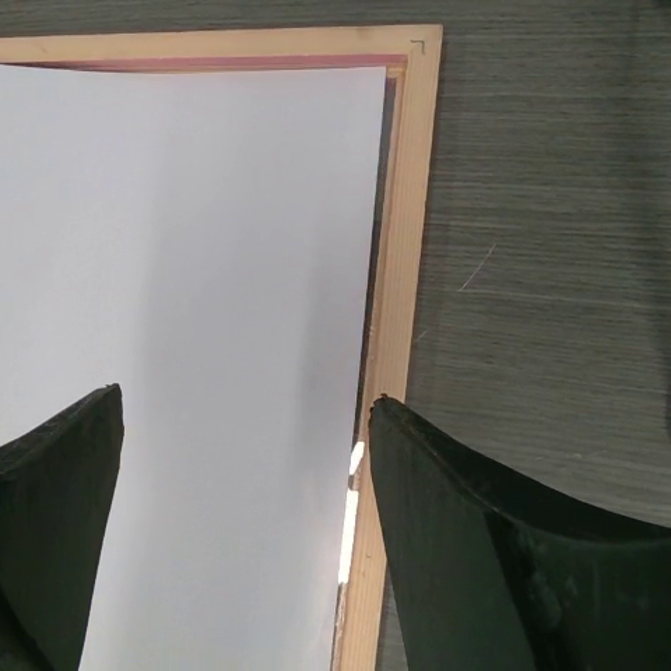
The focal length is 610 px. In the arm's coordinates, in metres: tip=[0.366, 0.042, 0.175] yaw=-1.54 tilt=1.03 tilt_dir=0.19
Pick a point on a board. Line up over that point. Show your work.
Board: pixel (403, 48)
Spot straight below the gripper: (327, 410)
Gap right in the picture: about 0.043 m
Gap up in the picture: about 0.177 m
Picture right, in the arm's axes = (cos(yaw), sin(yaw)) = (cos(-1.54), sin(-1.54)) = (0.031, -1.000)
Picture up, in the arm's axes = (-sin(yaw), cos(yaw)) = (1.000, 0.031)
Move = gap right * picture right + gap up * picture up = 0.043 * (0.031, -1.000) + 0.177 * (1.000, 0.031) = (0.178, -0.038) m
Goal = tip + move = (0.366, 0.042) + (0.178, -0.038) = (0.544, 0.004) m
Length of the move = sqrt(0.178^2 + (-0.038)^2) = 0.182 m
Already lined up (within 0.02 m)? 0.182 >= 0.02, so no
